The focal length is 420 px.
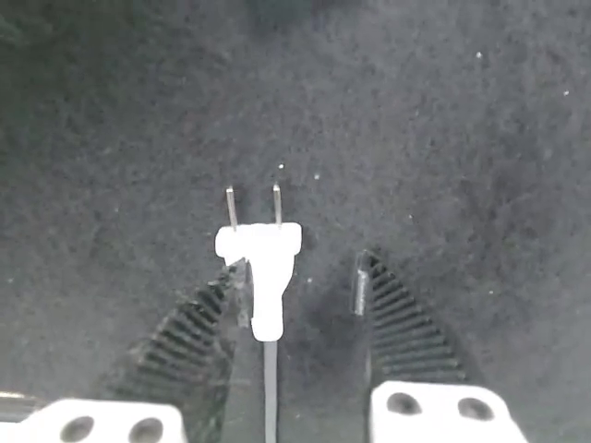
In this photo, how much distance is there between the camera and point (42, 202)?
0.114 metres

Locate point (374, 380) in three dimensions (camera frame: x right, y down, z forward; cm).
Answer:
(1.7, 3.3, 8.3)

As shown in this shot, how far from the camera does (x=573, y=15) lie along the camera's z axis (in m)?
0.102

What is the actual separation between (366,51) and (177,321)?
79mm

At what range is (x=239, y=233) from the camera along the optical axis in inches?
4.70

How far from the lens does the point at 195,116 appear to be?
0.352 feet

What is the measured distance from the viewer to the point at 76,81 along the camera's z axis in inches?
4.04

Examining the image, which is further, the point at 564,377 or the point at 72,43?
the point at 564,377

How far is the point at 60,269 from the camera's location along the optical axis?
0.401 ft

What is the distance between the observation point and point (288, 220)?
4.71 inches

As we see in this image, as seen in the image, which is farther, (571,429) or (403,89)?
(571,429)

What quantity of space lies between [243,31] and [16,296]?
0.330ft

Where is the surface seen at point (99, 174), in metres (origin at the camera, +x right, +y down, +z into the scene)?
(-0.051, -0.011, 0.112)

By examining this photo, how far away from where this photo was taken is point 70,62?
0.331ft

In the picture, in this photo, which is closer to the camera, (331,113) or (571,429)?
(331,113)

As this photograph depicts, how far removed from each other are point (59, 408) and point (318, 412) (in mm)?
97

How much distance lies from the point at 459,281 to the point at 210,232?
0.254ft
